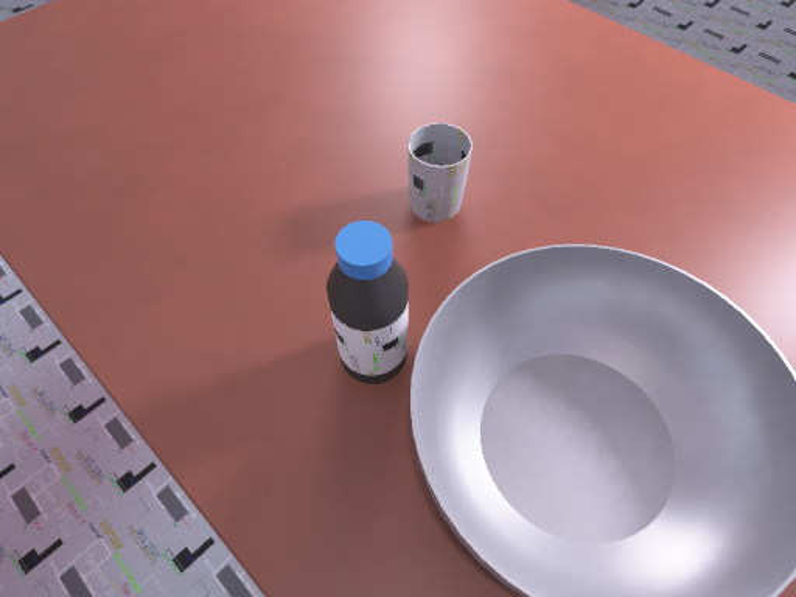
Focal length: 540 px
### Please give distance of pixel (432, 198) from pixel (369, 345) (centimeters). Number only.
15.7

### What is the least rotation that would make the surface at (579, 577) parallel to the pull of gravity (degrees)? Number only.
51

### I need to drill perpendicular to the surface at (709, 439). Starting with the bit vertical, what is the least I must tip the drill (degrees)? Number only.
38

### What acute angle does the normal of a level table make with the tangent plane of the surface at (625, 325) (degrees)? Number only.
49

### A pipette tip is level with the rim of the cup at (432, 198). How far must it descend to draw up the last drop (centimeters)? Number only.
6.2

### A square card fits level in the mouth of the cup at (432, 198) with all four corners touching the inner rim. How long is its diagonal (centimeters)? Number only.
4.7

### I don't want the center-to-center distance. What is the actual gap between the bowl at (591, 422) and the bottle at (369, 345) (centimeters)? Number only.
1.6

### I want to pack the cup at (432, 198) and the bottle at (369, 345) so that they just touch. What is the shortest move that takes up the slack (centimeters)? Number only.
10.6

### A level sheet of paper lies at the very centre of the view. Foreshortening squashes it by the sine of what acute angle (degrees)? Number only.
57

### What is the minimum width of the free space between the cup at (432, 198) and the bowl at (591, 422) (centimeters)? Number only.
9.4

